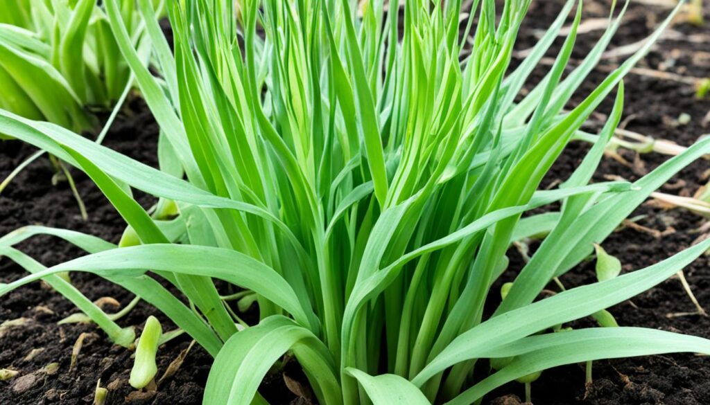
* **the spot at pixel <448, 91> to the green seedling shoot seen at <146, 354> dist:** 244 mm
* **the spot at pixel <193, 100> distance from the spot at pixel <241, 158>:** 48 mm
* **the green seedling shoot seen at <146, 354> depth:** 725 mm
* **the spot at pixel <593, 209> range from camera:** 774 mm
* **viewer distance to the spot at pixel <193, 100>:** 696 mm
